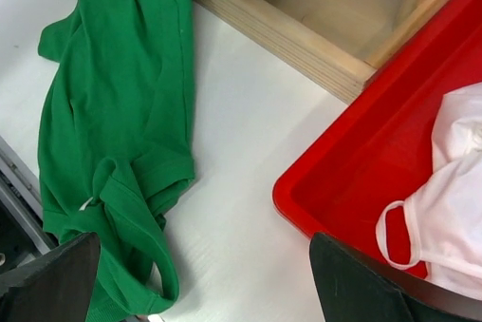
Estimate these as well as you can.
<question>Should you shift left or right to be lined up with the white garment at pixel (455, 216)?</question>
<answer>right</answer>
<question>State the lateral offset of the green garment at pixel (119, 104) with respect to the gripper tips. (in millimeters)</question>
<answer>left: 102 mm</answer>
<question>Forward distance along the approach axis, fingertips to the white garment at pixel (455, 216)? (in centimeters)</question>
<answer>~9.7 cm</answer>
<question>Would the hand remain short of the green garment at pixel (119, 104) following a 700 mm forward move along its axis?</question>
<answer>no</answer>
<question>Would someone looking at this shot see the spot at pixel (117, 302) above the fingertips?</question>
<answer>no</answer>
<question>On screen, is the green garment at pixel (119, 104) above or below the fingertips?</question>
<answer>above</answer>
